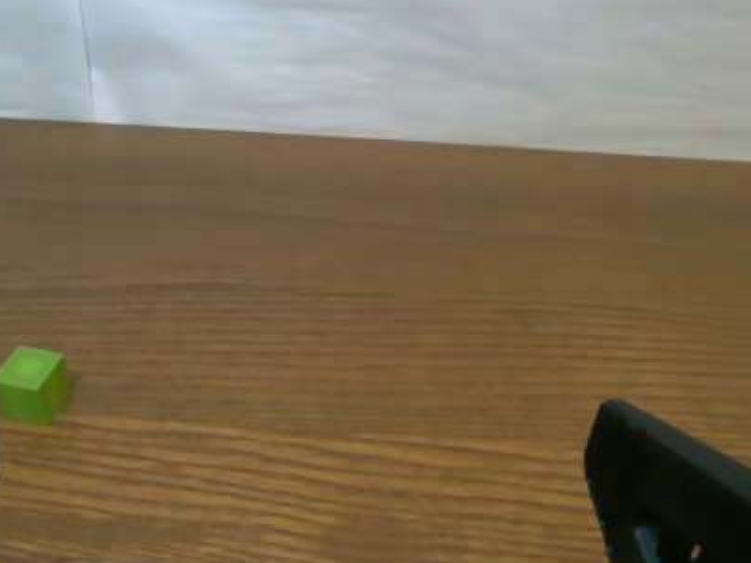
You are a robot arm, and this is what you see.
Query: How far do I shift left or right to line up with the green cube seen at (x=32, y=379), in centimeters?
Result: 13.7 cm left
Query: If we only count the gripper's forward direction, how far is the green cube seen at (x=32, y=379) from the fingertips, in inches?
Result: 5.3 in
